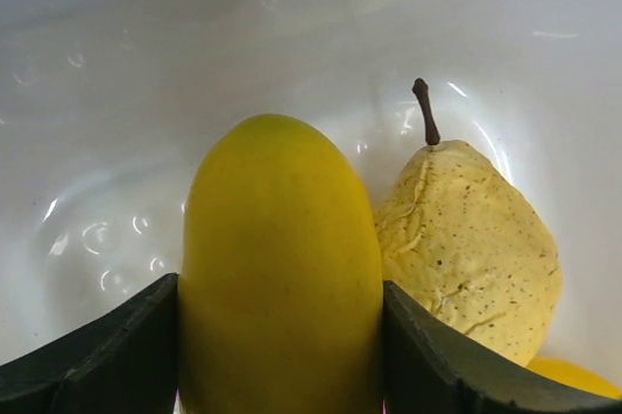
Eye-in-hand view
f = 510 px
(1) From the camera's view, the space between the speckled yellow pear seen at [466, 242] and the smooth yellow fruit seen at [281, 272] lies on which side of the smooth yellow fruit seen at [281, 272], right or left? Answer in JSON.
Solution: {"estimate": "right"}
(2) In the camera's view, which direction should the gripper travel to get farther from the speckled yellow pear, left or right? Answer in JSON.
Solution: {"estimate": "left"}
